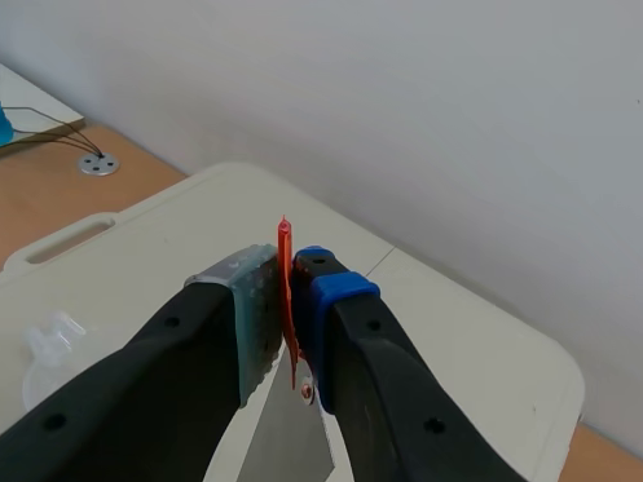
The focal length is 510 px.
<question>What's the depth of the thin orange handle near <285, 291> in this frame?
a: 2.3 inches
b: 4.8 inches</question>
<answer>b: 4.8 inches</answer>
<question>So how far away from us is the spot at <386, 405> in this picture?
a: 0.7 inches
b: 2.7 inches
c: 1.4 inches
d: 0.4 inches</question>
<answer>b: 2.7 inches</answer>
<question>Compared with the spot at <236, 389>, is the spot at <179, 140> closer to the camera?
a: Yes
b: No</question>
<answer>b: No</answer>
